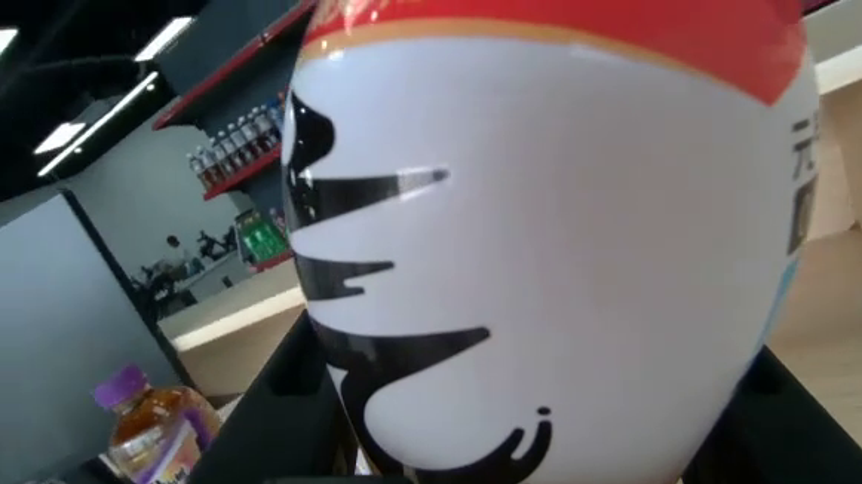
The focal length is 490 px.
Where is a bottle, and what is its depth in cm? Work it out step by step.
Location: (166, 429)
Opposite edges: (129, 475), (166, 388)
Size in the image = √((166 − 129)² + (475 − 388)²) = 95 px
True size ≈ 6.2 cm
Depth = focal length × true size / size in the image = 490 × 6.2 / 95 = 32.0 cm
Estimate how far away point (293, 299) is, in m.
0.486
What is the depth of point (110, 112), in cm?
308.5
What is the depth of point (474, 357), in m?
0.062
